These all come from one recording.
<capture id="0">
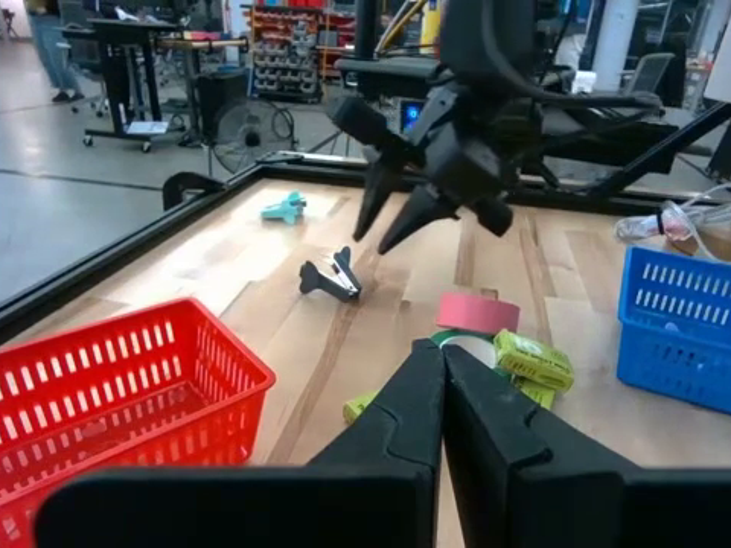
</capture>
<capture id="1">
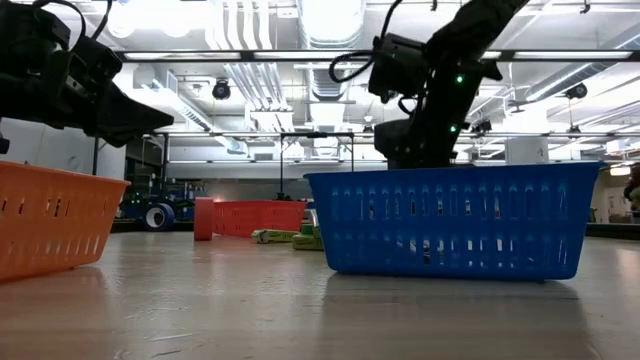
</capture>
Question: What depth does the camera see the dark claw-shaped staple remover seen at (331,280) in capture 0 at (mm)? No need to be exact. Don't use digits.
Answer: Four hundred fifty-three millimetres

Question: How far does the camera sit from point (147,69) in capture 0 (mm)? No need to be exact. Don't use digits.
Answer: Three thousand five hundred fifteen millimetres

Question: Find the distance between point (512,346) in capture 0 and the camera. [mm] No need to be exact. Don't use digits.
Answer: Three hundred thirteen millimetres

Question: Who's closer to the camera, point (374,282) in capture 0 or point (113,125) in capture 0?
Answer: Point (374,282) in capture 0

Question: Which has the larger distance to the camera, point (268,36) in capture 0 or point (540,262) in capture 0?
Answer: Point (268,36) in capture 0

